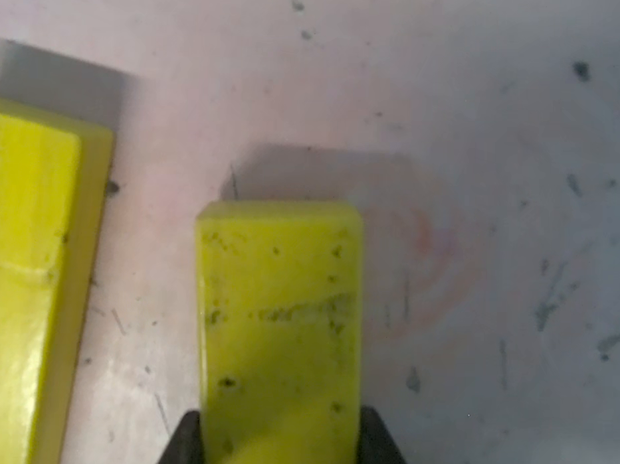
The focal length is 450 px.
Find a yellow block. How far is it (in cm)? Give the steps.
Pixel: (278, 253)
Endpoints: (201, 379), (359, 379)
Span in the image = 359 - 201 = 158 px
True span: about 2.7 cm
Depth = focal length * true span / span in the image = 450 * 2.7 / 158 = 7.7 cm
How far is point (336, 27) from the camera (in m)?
0.090
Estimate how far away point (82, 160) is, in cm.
8.4
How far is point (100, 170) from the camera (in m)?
0.092
